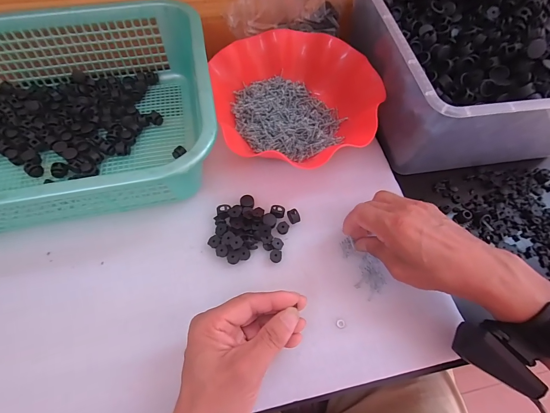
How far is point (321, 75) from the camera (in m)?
0.360
